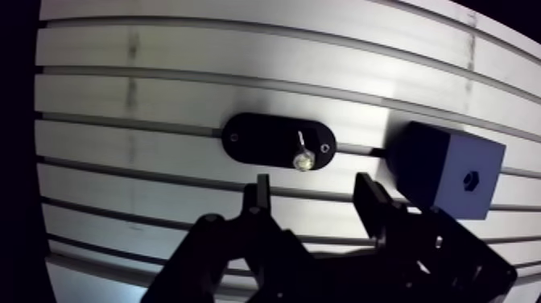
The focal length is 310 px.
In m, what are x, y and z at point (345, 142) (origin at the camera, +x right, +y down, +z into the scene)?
(0.083, -0.012, 0.287)

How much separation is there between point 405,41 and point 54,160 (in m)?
0.392

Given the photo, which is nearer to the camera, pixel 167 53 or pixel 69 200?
pixel 167 53

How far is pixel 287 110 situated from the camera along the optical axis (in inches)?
10.99

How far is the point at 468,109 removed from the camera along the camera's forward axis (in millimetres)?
279

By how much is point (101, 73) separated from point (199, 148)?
12.5cm

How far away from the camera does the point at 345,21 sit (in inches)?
10.16

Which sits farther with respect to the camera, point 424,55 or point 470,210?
point 424,55

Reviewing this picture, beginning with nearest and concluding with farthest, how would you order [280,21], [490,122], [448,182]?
1. [448,182]
2. [280,21]
3. [490,122]

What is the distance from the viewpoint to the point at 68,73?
0.268 meters

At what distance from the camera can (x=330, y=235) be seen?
0.311m

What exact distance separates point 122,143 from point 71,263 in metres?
0.175

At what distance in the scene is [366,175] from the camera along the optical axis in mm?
171

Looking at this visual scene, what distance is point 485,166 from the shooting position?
22.1 centimetres

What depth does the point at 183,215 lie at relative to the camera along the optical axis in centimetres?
30.2

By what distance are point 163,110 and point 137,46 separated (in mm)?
67

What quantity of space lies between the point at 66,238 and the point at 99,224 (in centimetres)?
6.3

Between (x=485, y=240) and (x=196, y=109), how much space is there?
1.325ft

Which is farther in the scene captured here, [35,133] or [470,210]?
[35,133]

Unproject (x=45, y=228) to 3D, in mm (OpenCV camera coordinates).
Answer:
(-264, 91, 308)

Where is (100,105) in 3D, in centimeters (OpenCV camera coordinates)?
(-15.6, -4.9, 27.3)

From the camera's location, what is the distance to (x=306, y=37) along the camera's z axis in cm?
26.8

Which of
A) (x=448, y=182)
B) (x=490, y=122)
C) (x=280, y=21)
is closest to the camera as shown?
(x=448, y=182)
